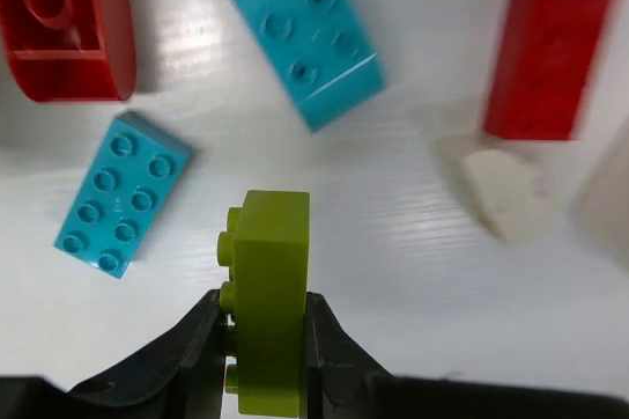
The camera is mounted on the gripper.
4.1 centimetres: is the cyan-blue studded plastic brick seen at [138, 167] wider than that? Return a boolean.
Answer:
False
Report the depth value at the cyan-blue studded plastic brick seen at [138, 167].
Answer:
Estimated at 18 centimetres.
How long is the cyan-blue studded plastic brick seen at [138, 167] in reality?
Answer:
7 centimetres, roughly.
